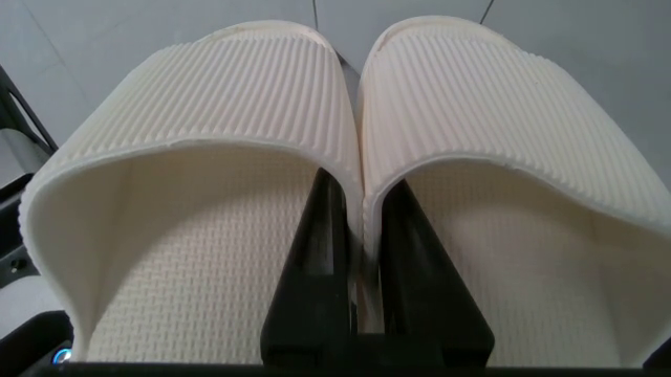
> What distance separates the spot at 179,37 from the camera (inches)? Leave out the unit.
29.2
